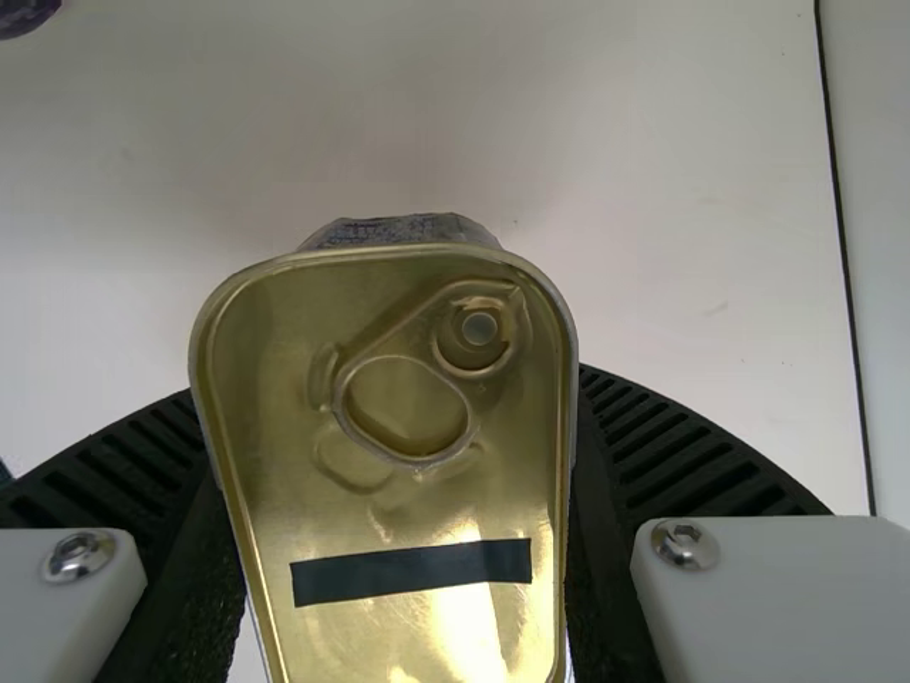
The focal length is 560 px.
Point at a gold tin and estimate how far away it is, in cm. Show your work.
Position in the image: (384, 390)
Endpoints: (213, 461), (570, 461)
Size in the image = 570 − 213 = 357 px
Actual size ≈ 5.3 cm
Depth = focal length × actual size / size in the image = 560 × 5.3 / 357 = 8.3 cm
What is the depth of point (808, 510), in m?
0.07
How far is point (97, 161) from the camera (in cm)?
16.5
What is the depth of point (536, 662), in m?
0.09
